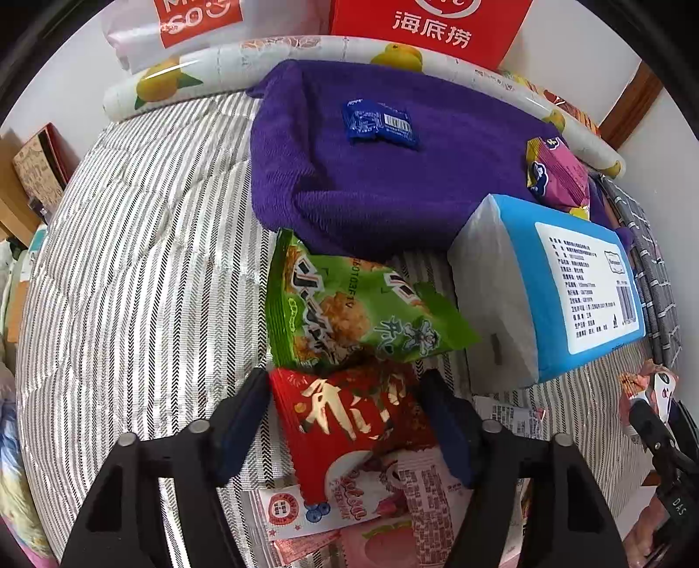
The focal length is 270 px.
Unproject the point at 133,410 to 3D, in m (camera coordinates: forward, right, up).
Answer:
(0.101, -0.112, -0.057)

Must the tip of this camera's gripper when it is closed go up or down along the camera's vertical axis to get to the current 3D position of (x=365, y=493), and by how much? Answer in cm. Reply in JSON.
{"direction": "down", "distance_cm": 3.6}

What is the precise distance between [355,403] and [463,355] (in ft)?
0.244

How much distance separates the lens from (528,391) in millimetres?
134

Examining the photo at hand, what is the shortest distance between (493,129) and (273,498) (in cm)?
36.9

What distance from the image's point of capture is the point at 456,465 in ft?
0.210

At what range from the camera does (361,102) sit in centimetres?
17.3

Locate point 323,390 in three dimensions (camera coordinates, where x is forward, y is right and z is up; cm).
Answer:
(9.8, -0.8, -3.3)

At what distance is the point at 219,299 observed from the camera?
13.0 cm

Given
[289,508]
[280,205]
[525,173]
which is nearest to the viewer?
[289,508]

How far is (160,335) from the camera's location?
4.65 inches

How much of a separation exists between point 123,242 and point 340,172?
0.511 feet

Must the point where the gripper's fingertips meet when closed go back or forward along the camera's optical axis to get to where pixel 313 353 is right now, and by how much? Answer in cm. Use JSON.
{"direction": "back", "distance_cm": 3.0}

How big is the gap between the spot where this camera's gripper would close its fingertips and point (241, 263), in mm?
80

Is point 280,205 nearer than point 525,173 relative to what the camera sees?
Yes

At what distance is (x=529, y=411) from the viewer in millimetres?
105

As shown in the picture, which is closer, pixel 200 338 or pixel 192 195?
pixel 200 338

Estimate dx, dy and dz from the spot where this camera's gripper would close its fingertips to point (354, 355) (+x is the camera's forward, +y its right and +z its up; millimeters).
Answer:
(-34, 4, 16)

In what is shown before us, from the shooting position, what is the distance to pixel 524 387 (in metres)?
0.089

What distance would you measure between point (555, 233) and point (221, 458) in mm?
166

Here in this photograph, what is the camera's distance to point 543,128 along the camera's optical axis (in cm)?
22.0

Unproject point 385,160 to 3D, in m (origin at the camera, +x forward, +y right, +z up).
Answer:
(0.173, 0.029, 0.103)

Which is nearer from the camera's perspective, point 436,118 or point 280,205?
point 280,205

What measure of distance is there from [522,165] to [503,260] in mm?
208

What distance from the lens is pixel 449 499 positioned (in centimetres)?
7.3

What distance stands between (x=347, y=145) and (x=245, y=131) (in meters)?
0.089

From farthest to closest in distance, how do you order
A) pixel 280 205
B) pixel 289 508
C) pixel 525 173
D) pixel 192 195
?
1. pixel 525 173
2. pixel 192 195
3. pixel 280 205
4. pixel 289 508
